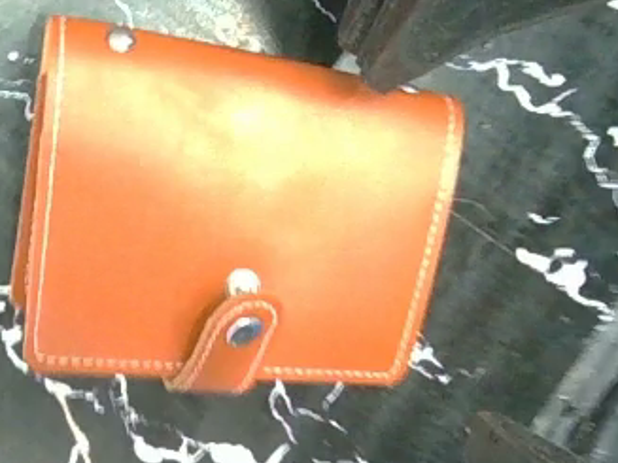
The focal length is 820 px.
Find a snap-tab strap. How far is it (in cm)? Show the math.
Location: (218, 371)
Edge pixels: (204, 391), (266, 296)
Size in the image = sqrt((266 - 204)^2 + (391 - 296)^2) = 113 px
Real size ≈ 3.0 cm
Distance from the camera = focal length * real size / size in the image = 820 * 3.0 / 113 = 21.8 cm
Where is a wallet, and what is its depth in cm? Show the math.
Location: (240, 188)
Edge pixels: (23, 191), (438, 250)
Size in the image = sqrt((438 - 23)^2 + (250 - 191)^2) = 419 px
Real size ≈ 10.6 cm
Distance from the camera = focal length * real size / size in the image = 820 * 10.6 / 419 = 20.7 cm
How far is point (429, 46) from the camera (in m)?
0.169
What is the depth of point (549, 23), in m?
0.222
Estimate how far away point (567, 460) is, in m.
0.112
